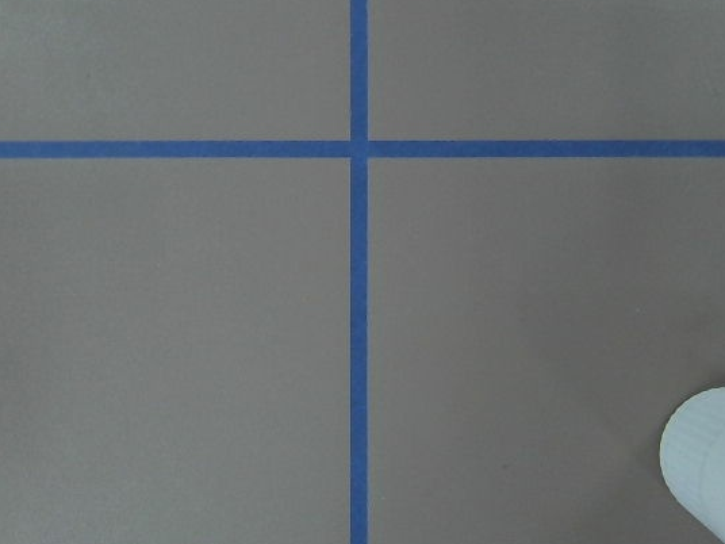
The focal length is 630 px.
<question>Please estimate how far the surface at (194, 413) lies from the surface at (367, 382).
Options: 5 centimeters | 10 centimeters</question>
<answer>10 centimeters</answer>
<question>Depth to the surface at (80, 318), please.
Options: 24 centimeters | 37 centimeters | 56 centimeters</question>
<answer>37 centimeters</answer>
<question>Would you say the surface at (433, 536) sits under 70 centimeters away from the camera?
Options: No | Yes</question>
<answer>Yes</answer>
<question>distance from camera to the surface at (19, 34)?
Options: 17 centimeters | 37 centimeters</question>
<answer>37 centimeters</answer>
